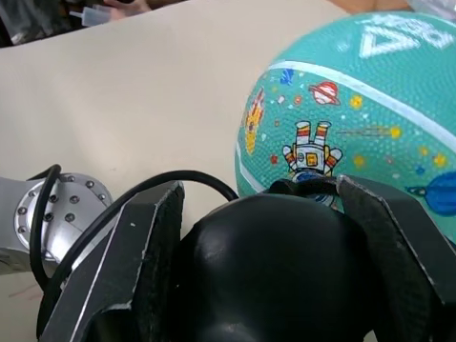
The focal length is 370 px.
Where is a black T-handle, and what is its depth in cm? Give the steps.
Pixel: (272, 295)
Opposite edges: (172, 292), (377, 303)
Span in pixels = sqrt((377 - 172)^2 + (303 - 292)^2) = 205 px
True span ≈ 4.2 cm
Distance from the camera = focal length * true span / span in pixels = 370 * 4.2 / 205 = 7.6 cm
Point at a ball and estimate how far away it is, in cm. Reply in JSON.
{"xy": [385, 133], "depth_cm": 16.2}
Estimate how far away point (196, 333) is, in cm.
7.1
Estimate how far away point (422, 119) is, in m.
0.16
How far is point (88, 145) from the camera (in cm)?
43.1
